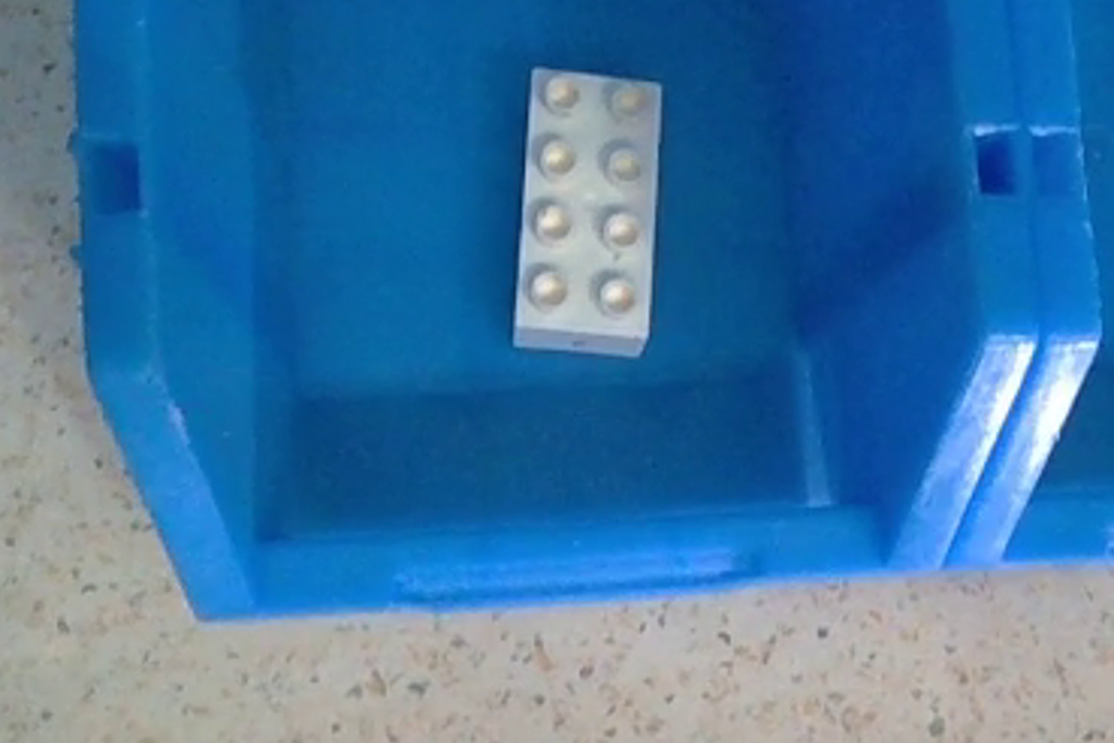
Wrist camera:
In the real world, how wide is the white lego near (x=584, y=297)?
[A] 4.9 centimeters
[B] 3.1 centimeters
[B]
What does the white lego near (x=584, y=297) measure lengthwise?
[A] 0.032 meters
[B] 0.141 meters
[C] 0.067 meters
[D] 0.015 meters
[C]
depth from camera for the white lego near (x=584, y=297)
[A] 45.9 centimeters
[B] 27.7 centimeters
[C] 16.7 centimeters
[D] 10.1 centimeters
[B]
